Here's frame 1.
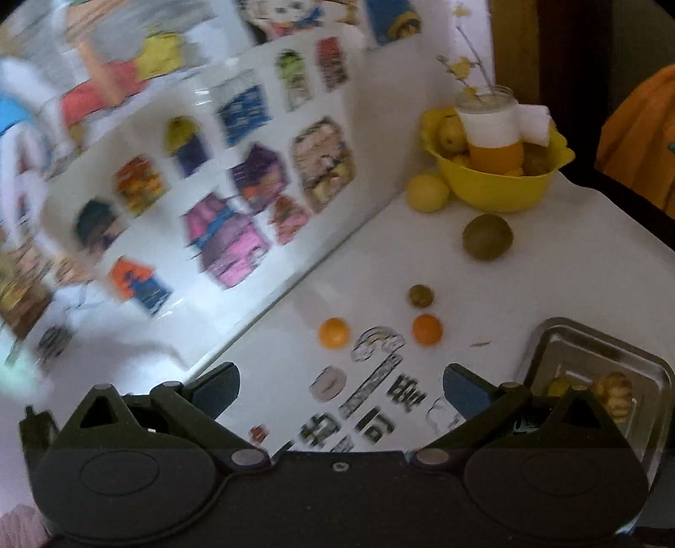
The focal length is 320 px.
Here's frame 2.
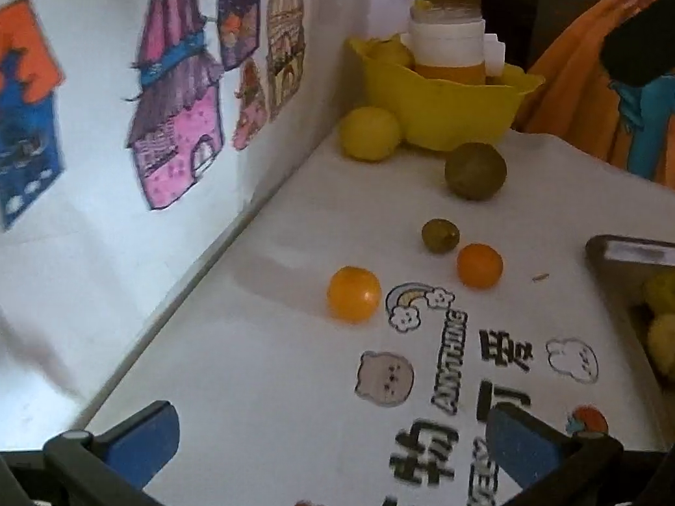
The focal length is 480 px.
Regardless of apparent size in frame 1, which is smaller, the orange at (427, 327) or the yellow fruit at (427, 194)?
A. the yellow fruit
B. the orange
B.
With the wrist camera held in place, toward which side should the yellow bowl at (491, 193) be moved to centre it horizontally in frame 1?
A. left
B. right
A.
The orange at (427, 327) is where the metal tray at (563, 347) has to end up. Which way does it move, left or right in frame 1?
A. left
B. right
A.
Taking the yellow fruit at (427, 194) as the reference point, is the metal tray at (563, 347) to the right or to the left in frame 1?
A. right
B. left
A.
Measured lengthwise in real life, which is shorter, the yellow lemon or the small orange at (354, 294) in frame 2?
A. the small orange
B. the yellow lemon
A.
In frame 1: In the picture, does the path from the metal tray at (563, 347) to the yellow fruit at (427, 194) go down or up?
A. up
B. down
A.
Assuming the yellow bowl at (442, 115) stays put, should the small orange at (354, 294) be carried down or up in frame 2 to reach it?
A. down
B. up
B.
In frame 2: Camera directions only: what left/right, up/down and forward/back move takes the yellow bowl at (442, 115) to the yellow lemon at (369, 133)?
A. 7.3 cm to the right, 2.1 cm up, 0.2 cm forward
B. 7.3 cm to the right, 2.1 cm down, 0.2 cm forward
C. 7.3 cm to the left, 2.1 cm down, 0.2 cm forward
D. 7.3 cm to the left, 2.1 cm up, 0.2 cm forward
C.
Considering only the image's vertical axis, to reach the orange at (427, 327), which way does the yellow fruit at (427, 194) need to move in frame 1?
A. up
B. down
B.
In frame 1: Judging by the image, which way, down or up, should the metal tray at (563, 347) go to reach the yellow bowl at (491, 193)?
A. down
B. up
B.
